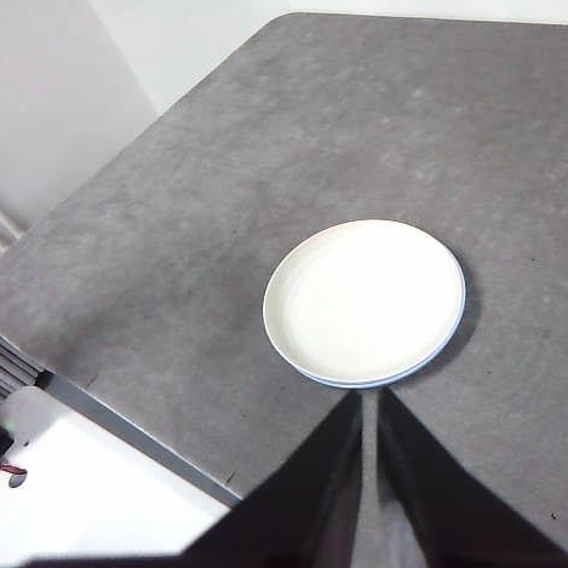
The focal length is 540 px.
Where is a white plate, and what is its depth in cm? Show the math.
Location: (363, 302)
Endpoints: (263, 303), (464, 303)
Span in pixels = 464 - 263 = 201 px
Real span ≈ 21.0 cm
Depth = focal length · real span / span in pixels = 540 · 21.0 / 201 = 56.4 cm
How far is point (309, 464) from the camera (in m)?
0.088
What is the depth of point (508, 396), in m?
0.471
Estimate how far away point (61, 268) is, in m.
0.737
